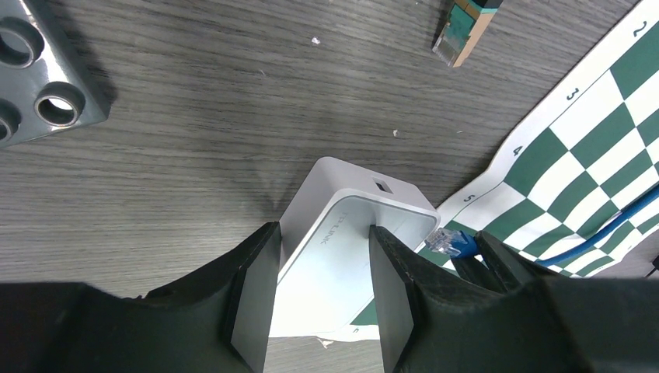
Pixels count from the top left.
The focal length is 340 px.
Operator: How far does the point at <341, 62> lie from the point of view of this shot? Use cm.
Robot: Around 11.8 cm.
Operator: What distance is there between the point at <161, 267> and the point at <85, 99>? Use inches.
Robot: 3.4 in
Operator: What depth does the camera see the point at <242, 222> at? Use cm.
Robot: About 15.1 cm from the camera.
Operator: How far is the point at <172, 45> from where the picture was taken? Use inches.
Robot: Its depth is about 3.8 in.
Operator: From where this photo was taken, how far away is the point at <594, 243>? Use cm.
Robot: Maybe 31.0 cm.
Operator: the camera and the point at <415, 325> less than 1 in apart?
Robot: no
